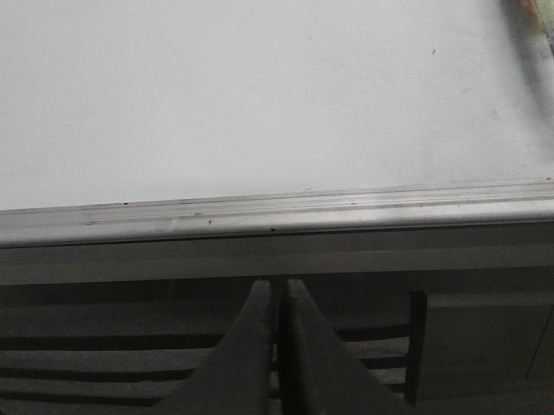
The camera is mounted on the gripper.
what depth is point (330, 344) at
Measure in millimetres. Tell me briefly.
Measured from the camera, point (330, 344) is 81 millimetres away.

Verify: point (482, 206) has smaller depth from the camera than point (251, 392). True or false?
false

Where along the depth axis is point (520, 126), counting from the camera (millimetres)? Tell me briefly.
In this image, the depth of point (520, 126) is roughly 217 millimetres.

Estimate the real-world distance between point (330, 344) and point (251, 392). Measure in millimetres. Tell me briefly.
The distance separating point (330, 344) and point (251, 392) is roughly 21 millimetres.

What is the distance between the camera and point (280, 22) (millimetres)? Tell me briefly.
Looking through the camera, point (280, 22) is about 236 millimetres away.

